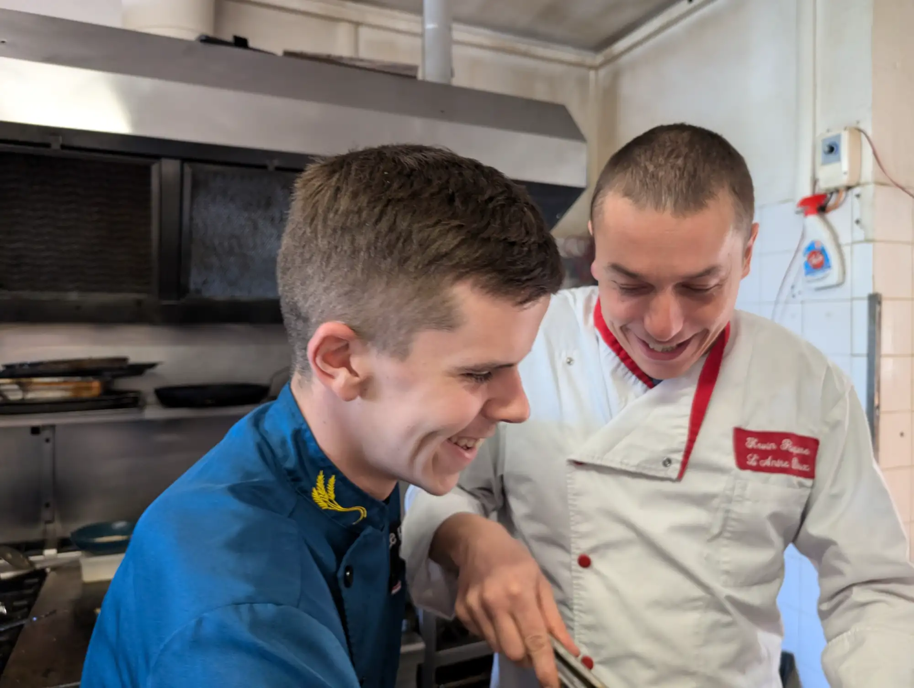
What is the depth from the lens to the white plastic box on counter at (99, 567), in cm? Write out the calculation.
Edges: (79, 560), (122, 559)
Actual size parallel to the image plane ≈ 10.5 cm
Size in pixels = √((122 − 79)² + (560 − 559)²) = 43 px
Focal length ≈ 620 px
Depth = focal length × actual size ÷ size in pixels = 620 × 10.5 ÷ 43 = 151.4 cm
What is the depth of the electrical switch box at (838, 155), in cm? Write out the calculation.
Edges: (838, 130), (838, 188)
Actual size parallel to the image plane ≈ 13.4 cm
Size in pixels = 188 − 130 = 58 px
Depth = focal length × actual size ÷ size in pixels = 620 × 13.4 ÷ 58 = 143.2 cm
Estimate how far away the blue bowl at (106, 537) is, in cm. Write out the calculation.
Edges: (70, 539), (132, 533)
Actual size parallel to the image plane ≈ 15.5 cm
Size in pixels = √((132 − 70)² + (539 − 533)²) = 62 px
Depth = focal length × actual size ÷ size in pixels = 620 × 15.5 ÷ 62 = 155.0 cm
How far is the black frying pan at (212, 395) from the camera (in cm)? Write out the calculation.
Edges: (156, 398), (268, 393)
Actual size parallel to the image plane ≈ 30.0 cm
Size in pixels = √((268 − 156)² + (398 − 393)²) = 112 px
Depth = focal length × actual size ÷ size in pixels = 620 × 30.0 ÷ 112 = 166.1 cm
